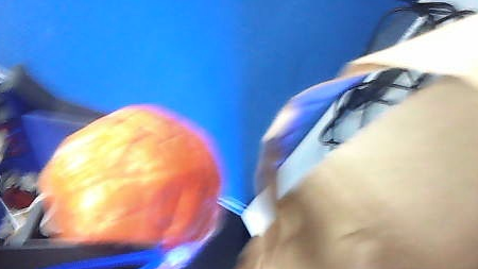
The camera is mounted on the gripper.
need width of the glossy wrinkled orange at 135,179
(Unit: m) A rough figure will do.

roughly 0.07m

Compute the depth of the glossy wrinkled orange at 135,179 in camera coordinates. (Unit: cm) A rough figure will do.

roughly 19cm

